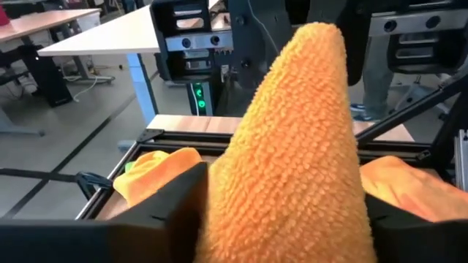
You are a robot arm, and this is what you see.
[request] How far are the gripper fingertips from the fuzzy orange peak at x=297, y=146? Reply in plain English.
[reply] The gap between the jaw tips and the fuzzy orange peak at x=297, y=146 is about 1.9 in.
